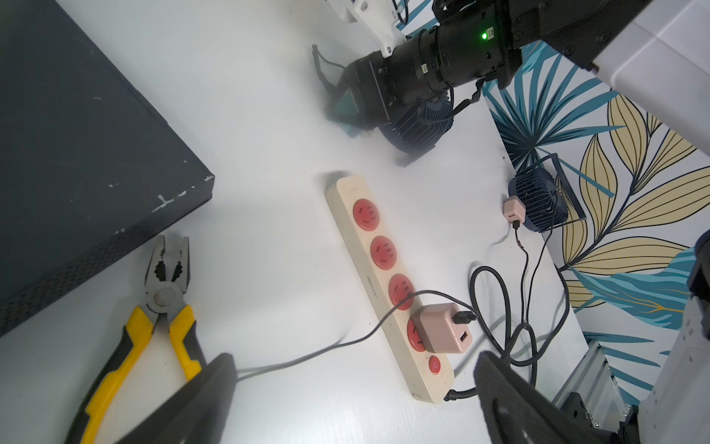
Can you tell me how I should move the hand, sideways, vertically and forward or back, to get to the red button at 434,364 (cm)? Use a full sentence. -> It's 8.7 cm to the right, 16.4 cm down and 11.2 cm forward.
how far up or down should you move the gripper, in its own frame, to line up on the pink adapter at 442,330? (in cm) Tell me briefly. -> You'd move 11.2 cm down.
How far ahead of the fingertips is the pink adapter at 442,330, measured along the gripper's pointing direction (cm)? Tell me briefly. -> Roughly 10.9 cm ahead of the tips.
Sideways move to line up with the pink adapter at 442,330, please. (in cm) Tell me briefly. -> I'd say 8.6 cm to the right.
